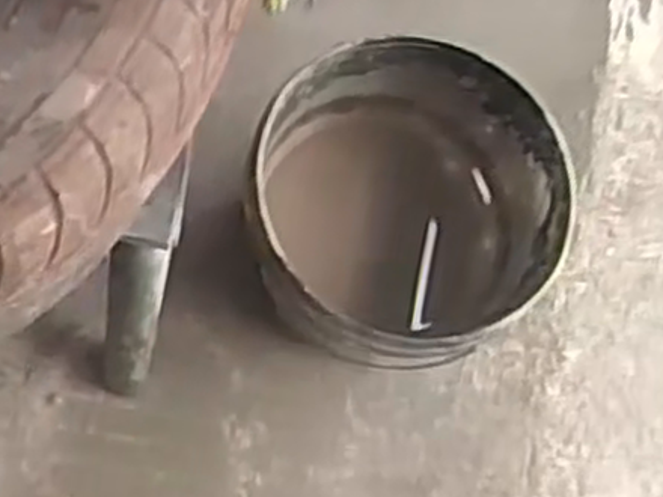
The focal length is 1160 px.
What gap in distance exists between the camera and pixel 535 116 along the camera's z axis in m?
1.137

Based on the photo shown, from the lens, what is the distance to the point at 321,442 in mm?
1368

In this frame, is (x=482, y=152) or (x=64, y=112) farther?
(x=482, y=152)

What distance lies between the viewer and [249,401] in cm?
136.9

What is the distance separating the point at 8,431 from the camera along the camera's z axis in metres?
1.324

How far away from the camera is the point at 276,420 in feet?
4.498

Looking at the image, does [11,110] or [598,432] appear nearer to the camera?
[11,110]

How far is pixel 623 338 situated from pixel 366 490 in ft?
1.187

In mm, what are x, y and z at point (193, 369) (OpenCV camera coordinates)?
(-163, 143, 1367)

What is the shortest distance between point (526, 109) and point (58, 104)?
0.723 m

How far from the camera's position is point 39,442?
52.29 inches

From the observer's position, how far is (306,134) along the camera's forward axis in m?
1.238

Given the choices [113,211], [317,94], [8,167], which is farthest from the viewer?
[317,94]

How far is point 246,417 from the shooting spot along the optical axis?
1369 mm

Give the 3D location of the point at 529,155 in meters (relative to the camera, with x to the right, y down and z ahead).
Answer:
(0.195, -0.091, 1.157)

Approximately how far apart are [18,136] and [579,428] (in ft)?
3.458

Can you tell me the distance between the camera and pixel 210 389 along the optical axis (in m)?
1.367

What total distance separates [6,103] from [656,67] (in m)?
1.088

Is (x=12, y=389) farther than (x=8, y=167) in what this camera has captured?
Yes

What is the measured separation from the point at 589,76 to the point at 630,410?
415 millimetres

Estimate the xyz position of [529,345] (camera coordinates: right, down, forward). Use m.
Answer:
(0.238, 0.117, 1.409)

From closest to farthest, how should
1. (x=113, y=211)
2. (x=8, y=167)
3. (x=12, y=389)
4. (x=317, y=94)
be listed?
(x=8, y=167) < (x=113, y=211) < (x=317, y=94) < (x=12, y=389)

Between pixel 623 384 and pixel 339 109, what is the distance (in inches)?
19.20
